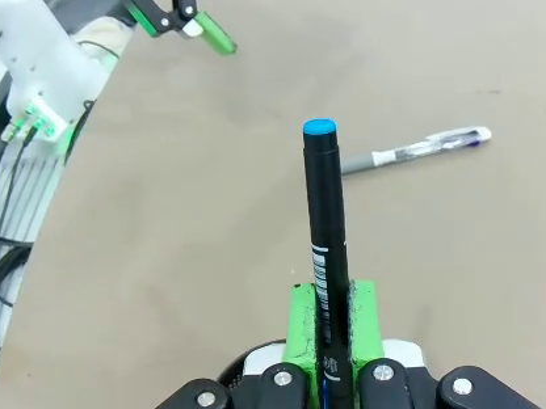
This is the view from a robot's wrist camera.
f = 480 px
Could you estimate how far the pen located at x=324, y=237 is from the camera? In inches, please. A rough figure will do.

Approximately 5 inches.

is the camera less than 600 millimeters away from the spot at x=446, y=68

yes

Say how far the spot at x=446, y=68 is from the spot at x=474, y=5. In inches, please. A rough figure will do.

Around 4 inches, point to point.

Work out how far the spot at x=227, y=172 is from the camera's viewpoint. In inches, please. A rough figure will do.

I'd estimate 16 inches.

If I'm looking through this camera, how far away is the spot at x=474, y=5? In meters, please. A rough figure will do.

I'd say 0.41 meters.

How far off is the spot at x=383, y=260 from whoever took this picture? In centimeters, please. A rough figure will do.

Roughly 31 centimeters from the viewpoint.

